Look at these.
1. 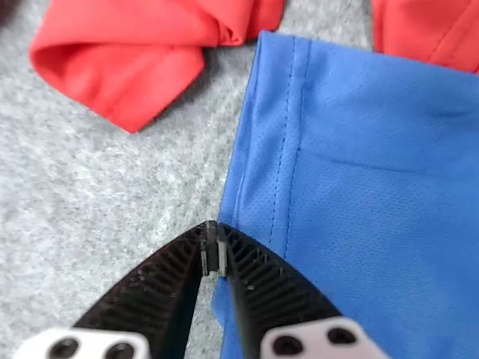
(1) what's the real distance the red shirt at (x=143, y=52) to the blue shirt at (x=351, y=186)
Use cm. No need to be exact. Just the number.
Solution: 9
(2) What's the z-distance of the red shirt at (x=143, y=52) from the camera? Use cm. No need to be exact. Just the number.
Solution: 11
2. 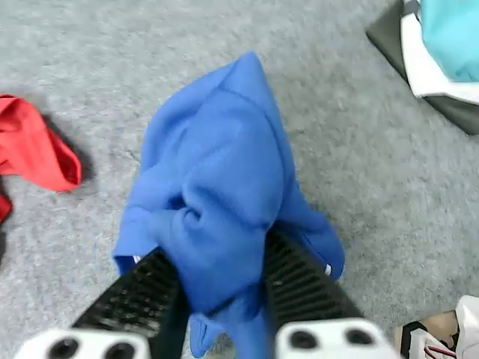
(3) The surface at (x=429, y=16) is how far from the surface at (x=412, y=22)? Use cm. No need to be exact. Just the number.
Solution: 2
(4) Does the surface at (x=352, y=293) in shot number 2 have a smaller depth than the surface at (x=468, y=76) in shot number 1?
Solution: no
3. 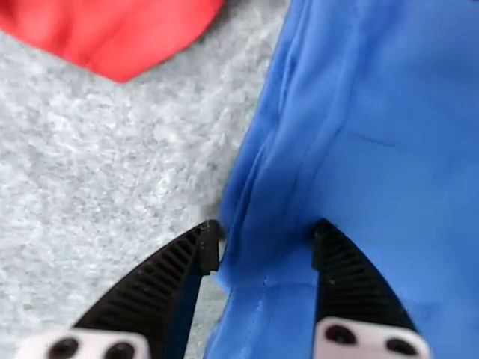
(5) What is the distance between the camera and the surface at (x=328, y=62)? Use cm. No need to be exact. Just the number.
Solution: 9
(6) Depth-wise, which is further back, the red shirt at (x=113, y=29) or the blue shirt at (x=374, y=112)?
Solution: blue shirt
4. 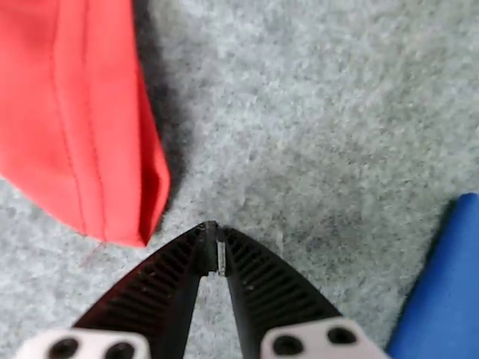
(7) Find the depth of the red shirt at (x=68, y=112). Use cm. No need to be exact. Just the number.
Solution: 8
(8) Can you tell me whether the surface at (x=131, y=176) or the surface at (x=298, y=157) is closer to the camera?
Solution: surface at (x=131, y=176)
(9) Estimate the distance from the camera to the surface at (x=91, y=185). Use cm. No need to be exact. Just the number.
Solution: 9
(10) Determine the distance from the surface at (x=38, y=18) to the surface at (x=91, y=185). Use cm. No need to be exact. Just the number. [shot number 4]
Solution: 4
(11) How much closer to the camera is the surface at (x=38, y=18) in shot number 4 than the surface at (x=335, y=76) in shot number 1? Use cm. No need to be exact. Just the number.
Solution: 4
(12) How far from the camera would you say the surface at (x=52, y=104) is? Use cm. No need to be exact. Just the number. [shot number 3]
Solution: 10
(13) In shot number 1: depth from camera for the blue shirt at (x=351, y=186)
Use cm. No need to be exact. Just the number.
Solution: 13
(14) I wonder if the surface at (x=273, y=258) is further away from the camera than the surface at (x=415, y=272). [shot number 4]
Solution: no
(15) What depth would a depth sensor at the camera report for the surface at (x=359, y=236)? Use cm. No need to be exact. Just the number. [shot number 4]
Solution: 12
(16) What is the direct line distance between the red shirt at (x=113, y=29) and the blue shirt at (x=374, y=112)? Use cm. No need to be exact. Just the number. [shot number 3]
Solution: 8
